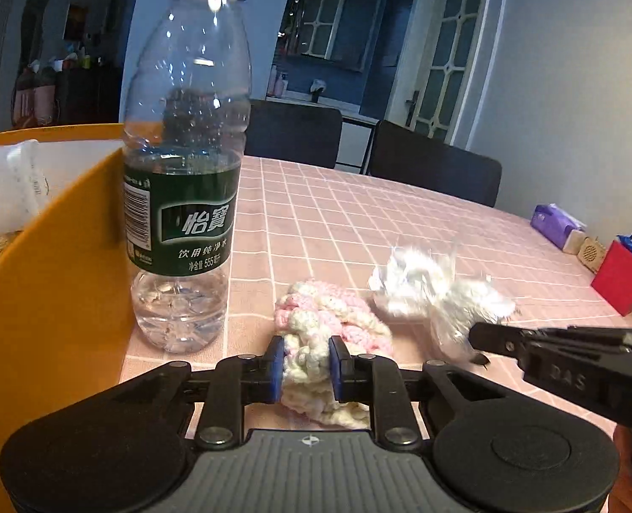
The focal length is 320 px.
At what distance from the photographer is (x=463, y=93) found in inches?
43.69

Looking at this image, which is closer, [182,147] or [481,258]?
[182,147]

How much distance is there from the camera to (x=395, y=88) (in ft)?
5.58

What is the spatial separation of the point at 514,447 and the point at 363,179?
63.4 cm

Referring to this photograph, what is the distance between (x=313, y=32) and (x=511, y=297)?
2386 mm

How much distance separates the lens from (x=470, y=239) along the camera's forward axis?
0.50 m

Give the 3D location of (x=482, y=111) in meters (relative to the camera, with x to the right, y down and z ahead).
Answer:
(0.670, -0.588, 1.051)

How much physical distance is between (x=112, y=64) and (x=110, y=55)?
1.205 feet

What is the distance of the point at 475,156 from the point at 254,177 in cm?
61.7

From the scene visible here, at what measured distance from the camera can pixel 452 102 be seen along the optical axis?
135.2 centimetres

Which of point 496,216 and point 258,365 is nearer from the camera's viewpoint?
point 258,365

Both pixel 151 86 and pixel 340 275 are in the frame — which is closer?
pixel 151 86

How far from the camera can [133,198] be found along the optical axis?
0.430 ft

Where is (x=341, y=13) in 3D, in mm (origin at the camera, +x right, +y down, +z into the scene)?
(200, -1855, 1872)

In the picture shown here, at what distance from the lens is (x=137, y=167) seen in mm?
124

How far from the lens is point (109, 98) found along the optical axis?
245.9cm

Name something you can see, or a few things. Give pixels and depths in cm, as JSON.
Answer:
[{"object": "bottle", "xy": [183, 197], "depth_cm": 13.4}]

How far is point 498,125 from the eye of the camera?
967 mm
